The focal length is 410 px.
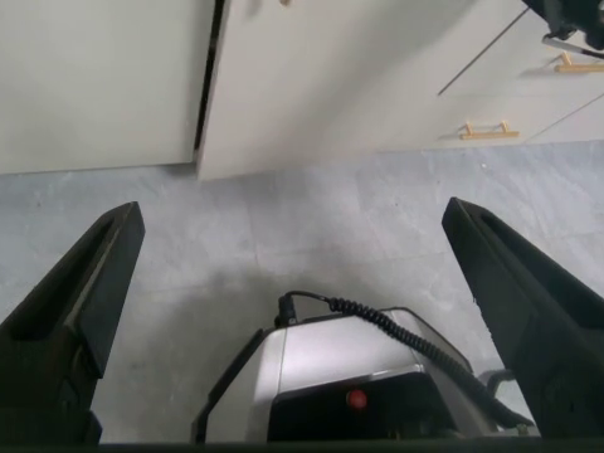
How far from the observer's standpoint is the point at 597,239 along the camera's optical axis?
3.980ft

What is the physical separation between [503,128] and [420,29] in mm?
469

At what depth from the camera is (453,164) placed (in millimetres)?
1130

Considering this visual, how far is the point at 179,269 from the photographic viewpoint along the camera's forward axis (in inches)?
32.36

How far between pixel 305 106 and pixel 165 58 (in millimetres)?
252

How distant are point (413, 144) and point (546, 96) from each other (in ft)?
0.840

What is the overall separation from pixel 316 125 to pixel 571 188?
0.893 meters

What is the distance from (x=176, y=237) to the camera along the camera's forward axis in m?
0.840

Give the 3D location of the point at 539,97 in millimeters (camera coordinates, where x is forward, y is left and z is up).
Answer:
(839, -453, 249)

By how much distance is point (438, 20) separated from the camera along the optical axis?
55.1cm

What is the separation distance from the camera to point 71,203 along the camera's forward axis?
2.579ft

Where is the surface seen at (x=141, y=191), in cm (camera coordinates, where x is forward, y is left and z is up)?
(83.9, 33.9, 7.3)

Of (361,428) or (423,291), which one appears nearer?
(361,428)

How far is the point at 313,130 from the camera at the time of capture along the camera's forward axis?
763 millimetres

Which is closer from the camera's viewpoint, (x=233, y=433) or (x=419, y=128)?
(x=233, y=433)

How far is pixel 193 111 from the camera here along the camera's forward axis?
614 millimetres

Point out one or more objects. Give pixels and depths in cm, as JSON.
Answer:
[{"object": "grey tiled floor", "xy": [279, 239], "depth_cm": 91.4}]
